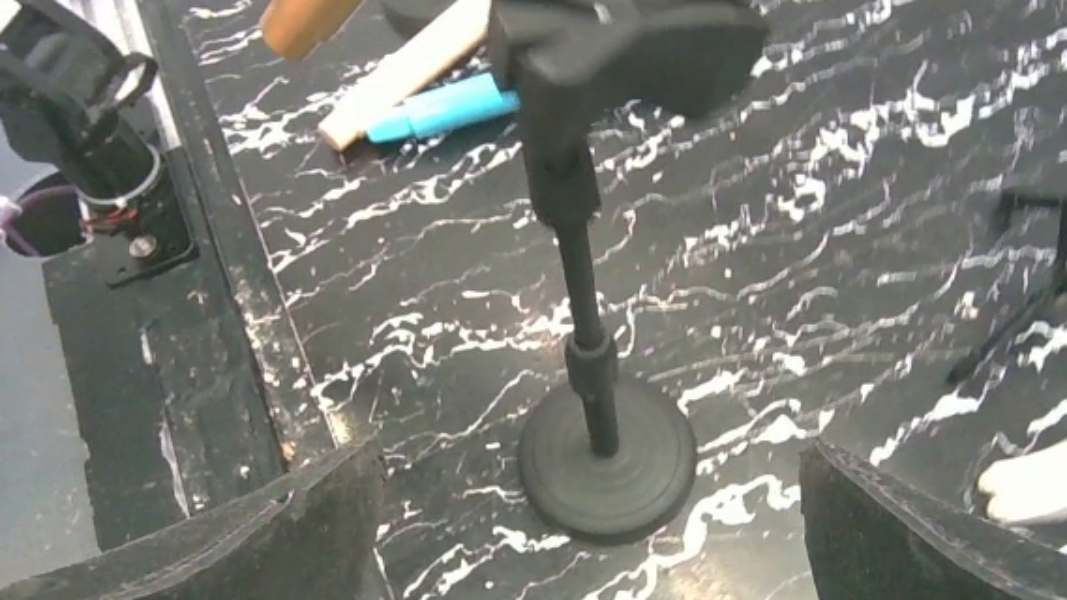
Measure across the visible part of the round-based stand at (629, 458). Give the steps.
True span ~ 10.7 cm
Edges: (520, 474), (696, 449)
Span in pixels = sqrt((696 - 520)**2 + (474 - 449)**2) = 178 px
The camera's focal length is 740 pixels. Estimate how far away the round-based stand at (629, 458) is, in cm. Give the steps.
Depth = focal length * true span / span in pixels = 740 * 10.7 / 178 = 44.5 cm
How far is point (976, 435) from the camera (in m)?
0.449
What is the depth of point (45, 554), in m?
0.452
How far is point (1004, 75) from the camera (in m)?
0.593
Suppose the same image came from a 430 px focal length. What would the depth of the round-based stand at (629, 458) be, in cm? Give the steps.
Depth = focal length * true span / span in pixels = 430 * 10.7 / 178 = 25.8 cm
